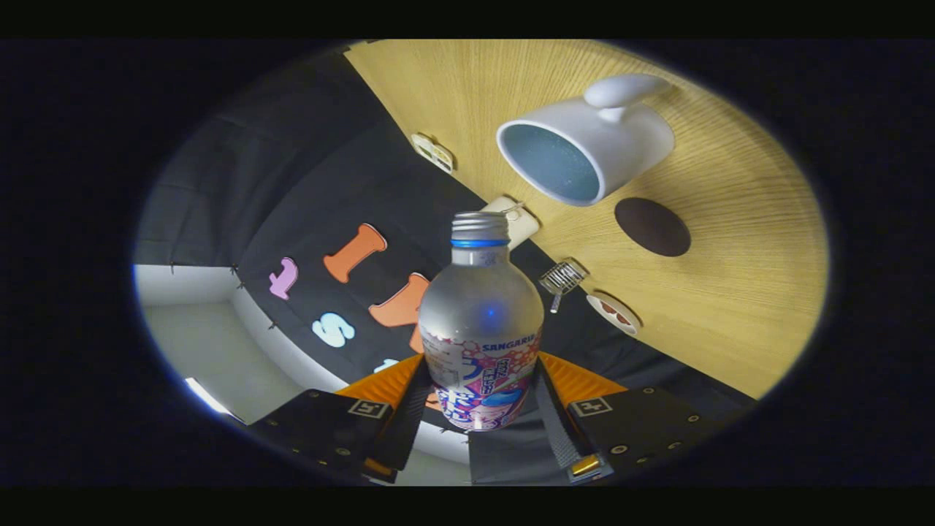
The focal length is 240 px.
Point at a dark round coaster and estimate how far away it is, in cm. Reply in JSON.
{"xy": [651, 223], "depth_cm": 20.2}
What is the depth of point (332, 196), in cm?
79.5
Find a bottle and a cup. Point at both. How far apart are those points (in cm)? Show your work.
Bottle: at (482, 313), depth: about 10.0 cm
Cup: at (592, 139), depth: about 8.3 cm
Difference in the image plane: about 10.3 cm
Depth difference = 10.0 - 8.3 = 1.7 cm
Distance = sqrt(difference in the image plane^2 + depth difference^2) = sqrt(10.3^2 + 1.7^2) = 10.4 cm
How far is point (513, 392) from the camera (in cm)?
11.6
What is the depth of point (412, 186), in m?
0.811
